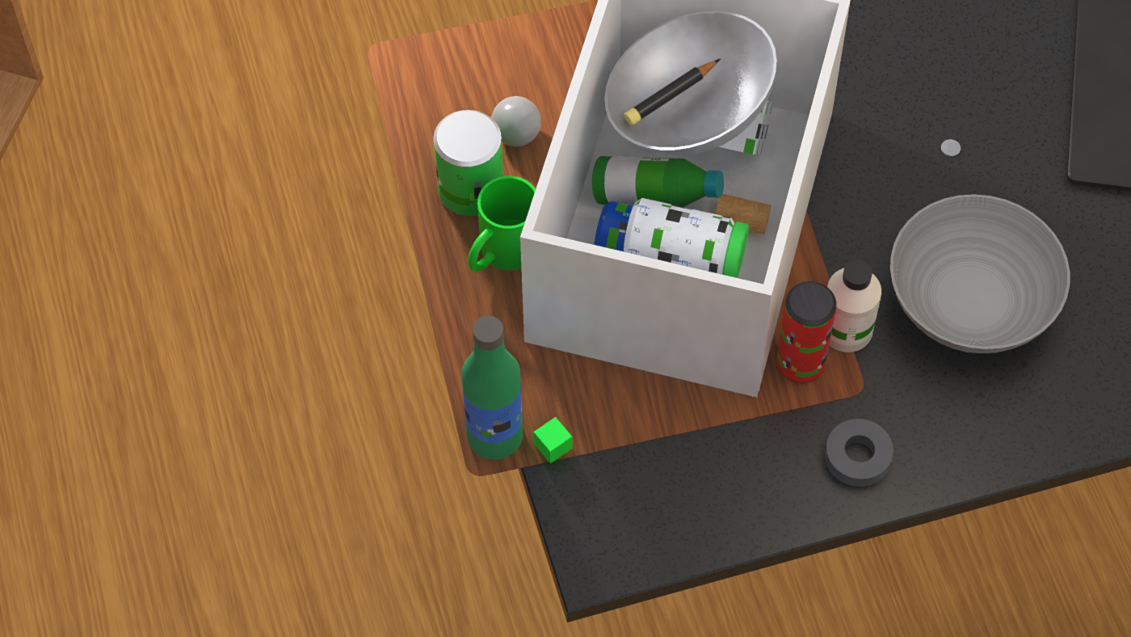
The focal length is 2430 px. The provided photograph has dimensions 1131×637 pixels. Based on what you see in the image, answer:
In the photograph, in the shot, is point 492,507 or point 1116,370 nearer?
point 1116,370

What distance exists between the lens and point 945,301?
2665 mm

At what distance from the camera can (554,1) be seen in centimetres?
388.4

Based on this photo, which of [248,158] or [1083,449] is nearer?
[1083,449]

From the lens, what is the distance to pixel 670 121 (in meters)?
2.636

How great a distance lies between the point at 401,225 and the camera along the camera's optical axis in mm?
3680

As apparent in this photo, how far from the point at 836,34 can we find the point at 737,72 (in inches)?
4.82

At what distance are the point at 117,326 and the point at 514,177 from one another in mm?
1140

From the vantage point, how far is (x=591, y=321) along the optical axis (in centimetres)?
256.6

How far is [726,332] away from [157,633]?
1.196 meters

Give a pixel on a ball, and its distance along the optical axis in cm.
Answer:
[517, 120], 272.5 cm

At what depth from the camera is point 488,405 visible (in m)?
2.468

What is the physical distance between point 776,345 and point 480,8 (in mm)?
1391

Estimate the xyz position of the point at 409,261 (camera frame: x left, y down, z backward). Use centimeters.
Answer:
(23.5, -8.6, -364.9)

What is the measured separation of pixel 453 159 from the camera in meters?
2.632

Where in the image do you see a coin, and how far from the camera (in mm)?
(951, 148), 2766 mm

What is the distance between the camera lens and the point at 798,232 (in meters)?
2.666

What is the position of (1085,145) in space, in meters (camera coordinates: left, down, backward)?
(-0.590, -0.197, -2.756)

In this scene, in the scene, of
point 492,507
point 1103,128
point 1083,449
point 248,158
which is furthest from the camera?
point 248,158
